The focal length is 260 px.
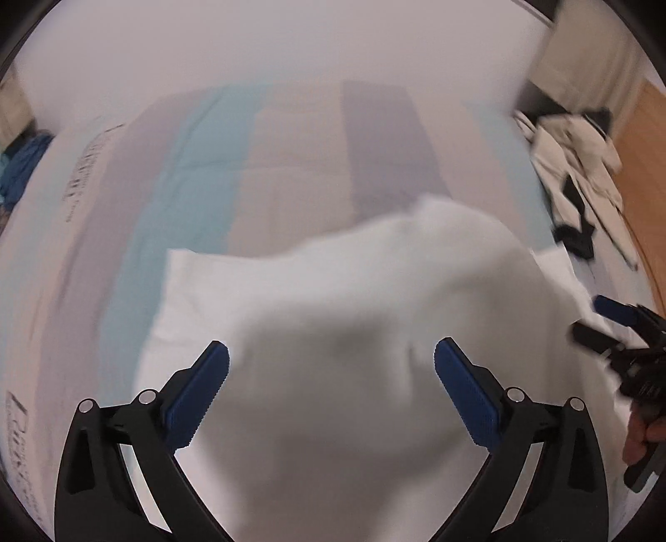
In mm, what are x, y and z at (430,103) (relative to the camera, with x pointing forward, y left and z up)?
(427, -207, 358)

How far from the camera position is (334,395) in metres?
0.183

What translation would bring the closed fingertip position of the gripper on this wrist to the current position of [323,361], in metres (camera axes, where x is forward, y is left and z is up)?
(0.065, 0.008, -0.037)

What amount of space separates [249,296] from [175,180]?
0.218 m

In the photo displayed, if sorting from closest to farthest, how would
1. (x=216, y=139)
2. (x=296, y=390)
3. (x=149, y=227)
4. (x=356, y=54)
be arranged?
(x=296, y=390) < (x=149, y=227) < (x=216, y=139) < (x=356, y=54)

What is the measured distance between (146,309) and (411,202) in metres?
0.329

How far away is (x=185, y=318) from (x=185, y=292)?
2.8 cm

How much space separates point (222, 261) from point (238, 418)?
0.154 meters

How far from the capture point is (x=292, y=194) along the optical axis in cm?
29.4

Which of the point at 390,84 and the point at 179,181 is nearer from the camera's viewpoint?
the point at 179,181

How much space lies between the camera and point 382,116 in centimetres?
37.9

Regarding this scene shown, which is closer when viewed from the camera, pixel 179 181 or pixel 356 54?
pixel 179 181

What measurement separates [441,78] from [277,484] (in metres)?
0.784

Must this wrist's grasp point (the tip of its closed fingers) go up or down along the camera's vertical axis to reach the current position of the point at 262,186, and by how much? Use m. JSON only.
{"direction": "up", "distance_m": 0.141}

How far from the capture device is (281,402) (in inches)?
7.21

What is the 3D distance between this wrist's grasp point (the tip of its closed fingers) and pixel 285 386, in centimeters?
9.1

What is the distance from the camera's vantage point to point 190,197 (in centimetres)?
28.1

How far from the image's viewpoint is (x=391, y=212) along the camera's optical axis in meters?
0.291

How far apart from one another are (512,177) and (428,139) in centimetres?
17.9

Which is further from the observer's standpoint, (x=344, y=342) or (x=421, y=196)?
(x=421, y=196)

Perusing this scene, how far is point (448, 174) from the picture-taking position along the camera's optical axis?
1.100 ft

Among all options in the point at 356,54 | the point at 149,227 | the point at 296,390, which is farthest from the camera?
the point at 356,54

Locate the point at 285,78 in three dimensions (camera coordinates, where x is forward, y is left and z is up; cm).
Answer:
(45.0, 10.9, 43.8)

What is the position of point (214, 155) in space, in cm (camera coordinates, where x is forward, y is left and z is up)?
(31.7, 17.3, 16.9)

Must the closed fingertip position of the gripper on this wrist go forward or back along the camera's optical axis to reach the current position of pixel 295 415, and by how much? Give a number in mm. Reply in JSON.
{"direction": "forward", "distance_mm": 47}

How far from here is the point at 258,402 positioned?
0.600ft

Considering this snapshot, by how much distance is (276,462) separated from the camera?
0.157m
